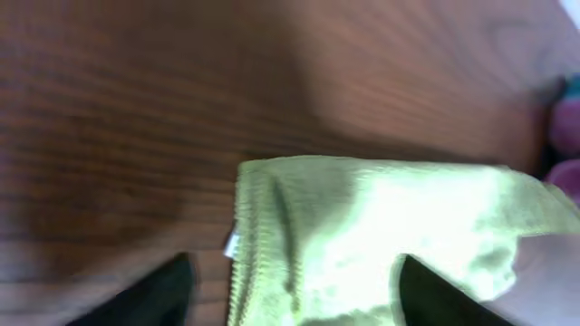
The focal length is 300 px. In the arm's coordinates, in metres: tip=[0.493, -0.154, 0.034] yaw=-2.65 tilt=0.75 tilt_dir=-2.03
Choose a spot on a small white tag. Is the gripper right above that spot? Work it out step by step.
Small white tag: pixel (234, 236)
Spot straight below the gripper: (238, 239)
Error right in the picture: about -0.001 m
Error up in the picture: about 0.000 m
Picture right, in the arm's axes = (cos(yaw), sin(yaw)) = (cos(-2.65), sin(-2.65)) = (-0.882, -0.472)
Picture up, in the arm's axes = (-sin(yaw), cos(yaw)) = (0.472, -0.882)
Move = error right * picture right + error up * picture up = -0.001 * (-0.882, -0.472) + 0.000 * (0.472, -0.882) = (0.001, 0.000) m
New position = tip + move = (0.493, -0.154) + (0.001, 0.000) = (0.494, -0.154) m
Length of the move = sqrt(0.001^2 + 0.000^2) = 0.001 m
Lined up (within 0.02 m)? 0.001 < 0.02, so yes
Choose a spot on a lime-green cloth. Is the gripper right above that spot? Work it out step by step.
Lime-green cloth: pixel (335, 213)
Spot straight below the gripper: (238, 239)
Error right in the picture: about 0.038 m
Error up in the picture: about 0.010 m
Picture right, in the arm's axes = (cos(yaw), sin(yaw)) = (cos(-2.65), sin(-2.65)) = (-0.882, -0.472)
Picture up, in the arm's axes = (-sin(yaw), cos(yaw)) = (0.472, -0.882)
Move = error right * picture right + error up * picture up = 0.038 * (-0.882, -0.472) + 0.010 * (0.472, -0.882) = (-0.029, -0.027) m
New position = tip + move = (0.493, -0.154) + (-0.029, -0.027) = (0.464, -0.181) m
Length of the move = sqrt((-0.029)^2 + (-0.027)^2) = 0.040 m
Lined up (within 0.02 m)? 0.040 >= 0.02, so no
